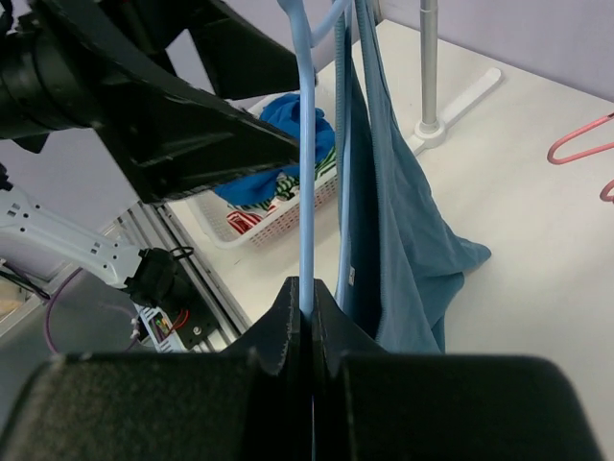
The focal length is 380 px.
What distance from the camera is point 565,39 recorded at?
0.626m

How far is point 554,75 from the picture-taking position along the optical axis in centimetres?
68.8

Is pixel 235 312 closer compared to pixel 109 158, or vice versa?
pixel 235 312

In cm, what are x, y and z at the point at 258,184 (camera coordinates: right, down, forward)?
(-8.5, -8.1, 61.2)

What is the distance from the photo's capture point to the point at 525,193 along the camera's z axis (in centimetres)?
60.1

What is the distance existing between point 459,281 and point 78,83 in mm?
524

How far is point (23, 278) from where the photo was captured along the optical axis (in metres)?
0.783

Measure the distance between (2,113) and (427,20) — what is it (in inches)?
19.57

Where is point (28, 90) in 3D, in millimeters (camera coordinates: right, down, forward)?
(-155, -79, 204)

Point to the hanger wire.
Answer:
[307, 192]

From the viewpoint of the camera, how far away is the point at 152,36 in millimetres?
213

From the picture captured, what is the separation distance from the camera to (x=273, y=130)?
0.613ft

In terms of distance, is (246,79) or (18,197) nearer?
(246,79)

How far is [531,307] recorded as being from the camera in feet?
1.696

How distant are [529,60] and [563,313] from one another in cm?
49.0

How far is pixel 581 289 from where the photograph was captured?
20.03 inches

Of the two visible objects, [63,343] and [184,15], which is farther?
[63,343]

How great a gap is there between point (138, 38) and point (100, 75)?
0.233 ft
